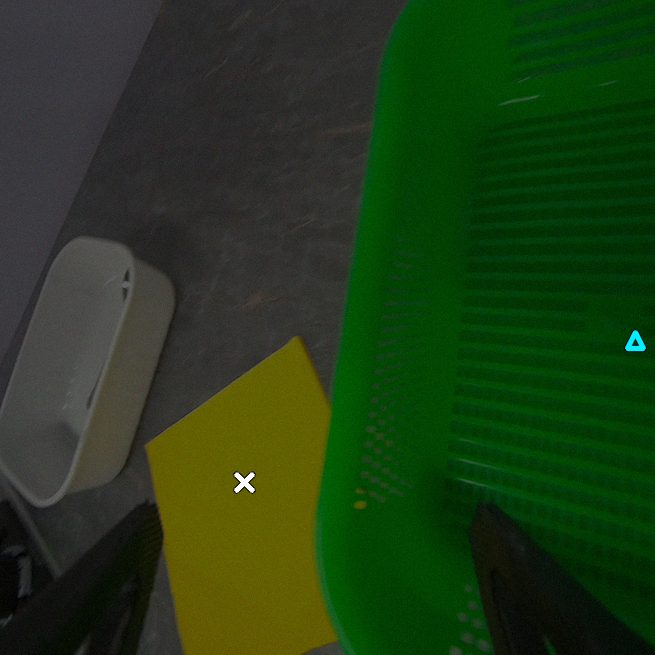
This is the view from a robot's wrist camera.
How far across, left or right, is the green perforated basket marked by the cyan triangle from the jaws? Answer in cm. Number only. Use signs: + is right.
+18.9
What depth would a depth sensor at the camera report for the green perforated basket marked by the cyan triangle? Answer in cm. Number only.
21.4
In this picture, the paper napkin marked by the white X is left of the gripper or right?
left
